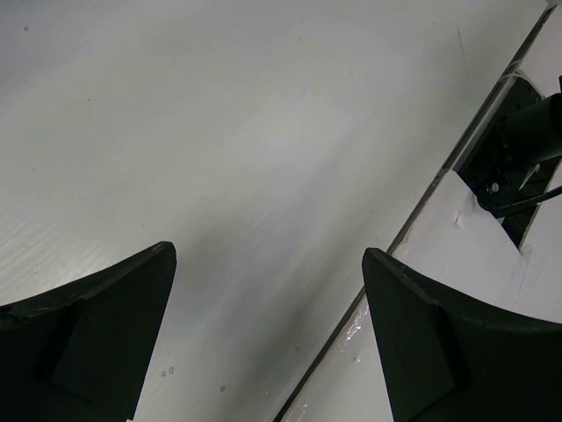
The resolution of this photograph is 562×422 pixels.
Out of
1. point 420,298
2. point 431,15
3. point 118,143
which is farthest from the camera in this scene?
point 431,15

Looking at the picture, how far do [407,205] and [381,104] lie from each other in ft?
0.352

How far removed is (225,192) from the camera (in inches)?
10.65

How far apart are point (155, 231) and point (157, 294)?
0.123m

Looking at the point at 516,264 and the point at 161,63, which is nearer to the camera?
the point at 161,63

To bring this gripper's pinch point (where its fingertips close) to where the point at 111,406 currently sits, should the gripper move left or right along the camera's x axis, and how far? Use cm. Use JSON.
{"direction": "left", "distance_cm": 4.2}

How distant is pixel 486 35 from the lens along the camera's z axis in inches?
17.65

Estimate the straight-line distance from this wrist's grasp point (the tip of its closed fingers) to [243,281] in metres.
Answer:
0.119

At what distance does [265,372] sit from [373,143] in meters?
0.227

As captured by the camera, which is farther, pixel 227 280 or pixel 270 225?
pixel 270 225

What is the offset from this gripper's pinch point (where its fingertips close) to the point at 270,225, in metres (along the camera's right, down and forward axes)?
(-0.003, -0.008, 0.129)

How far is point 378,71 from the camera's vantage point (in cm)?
36.2

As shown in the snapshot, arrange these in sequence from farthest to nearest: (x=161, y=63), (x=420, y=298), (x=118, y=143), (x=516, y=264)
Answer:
(x=516, y=264)
(x=161, y=63)
(x=118, y=143)
(x=420, y=298)

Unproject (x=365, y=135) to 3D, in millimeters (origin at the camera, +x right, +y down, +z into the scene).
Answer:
(82, -76, 336)

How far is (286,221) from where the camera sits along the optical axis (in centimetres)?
28.5

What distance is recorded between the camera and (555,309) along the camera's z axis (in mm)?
386

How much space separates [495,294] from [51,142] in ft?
1.368

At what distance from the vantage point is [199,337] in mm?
241

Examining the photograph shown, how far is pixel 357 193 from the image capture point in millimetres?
317

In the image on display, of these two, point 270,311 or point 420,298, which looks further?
point 270,311

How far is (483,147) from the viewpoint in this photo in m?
0.381

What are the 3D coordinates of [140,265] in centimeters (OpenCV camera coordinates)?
(-4.7, 1.7, 11.5)

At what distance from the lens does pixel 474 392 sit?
6.5 cm

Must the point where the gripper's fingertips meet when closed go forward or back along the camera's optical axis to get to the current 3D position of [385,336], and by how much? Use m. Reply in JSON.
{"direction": "back", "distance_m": 0.034}

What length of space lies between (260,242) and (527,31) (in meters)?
0.513

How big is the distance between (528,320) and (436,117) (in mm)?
354

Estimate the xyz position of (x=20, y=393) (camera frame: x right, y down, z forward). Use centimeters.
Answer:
(-5.0, 3.5, 6.6)
